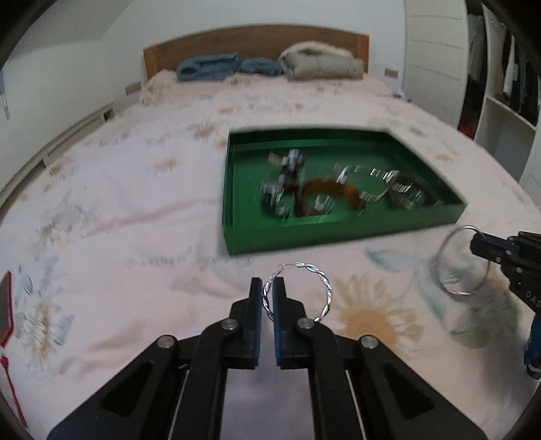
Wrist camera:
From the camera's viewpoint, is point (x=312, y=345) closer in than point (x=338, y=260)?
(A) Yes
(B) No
(A) Yes
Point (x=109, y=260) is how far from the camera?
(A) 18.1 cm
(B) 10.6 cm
(A) 18.1 cm
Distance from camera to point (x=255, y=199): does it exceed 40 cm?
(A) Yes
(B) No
(B) No
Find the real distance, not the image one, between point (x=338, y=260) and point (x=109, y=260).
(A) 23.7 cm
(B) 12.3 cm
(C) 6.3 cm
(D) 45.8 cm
(A) 23.7 cm
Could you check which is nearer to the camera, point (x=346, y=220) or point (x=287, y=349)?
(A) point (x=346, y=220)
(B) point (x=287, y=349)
(B) point (x=287, y=349)
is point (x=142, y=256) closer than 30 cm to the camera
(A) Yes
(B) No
(A) Yes
